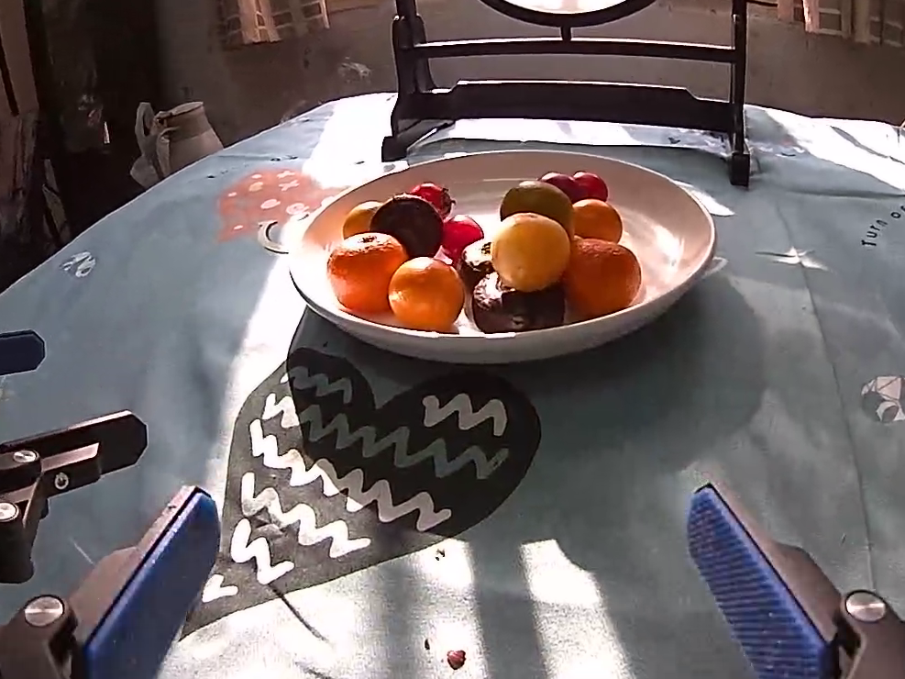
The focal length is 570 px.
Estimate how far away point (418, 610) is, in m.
0.175
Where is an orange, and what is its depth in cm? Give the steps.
Location: (426, 291)
Endpoints: (388, 294), (464, 294)
Span in the image = 464 − 388 = 76 px
Real span ≈ 3.7 cm
Distance from the camera = focal length × real span ÷ span in the image = 570 × 3.7 ÷ 76 = 27.8 cm
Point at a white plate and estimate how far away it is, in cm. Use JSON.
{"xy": [666, 225], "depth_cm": 34.6}
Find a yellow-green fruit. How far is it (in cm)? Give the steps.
Location: (528, 195)
Endpoints: (504, 197), (571, 210)
Span in the image = √((571 − 504)² + (210 − 197)²) = 68 px
Real span ≈ 3.6 cm
Distance from the camera = focal length × real span ÷ span in the image = 570 × 3.6 ÷ 68 = 30.2 cm
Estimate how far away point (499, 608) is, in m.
0.172
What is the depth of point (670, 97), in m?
0.492
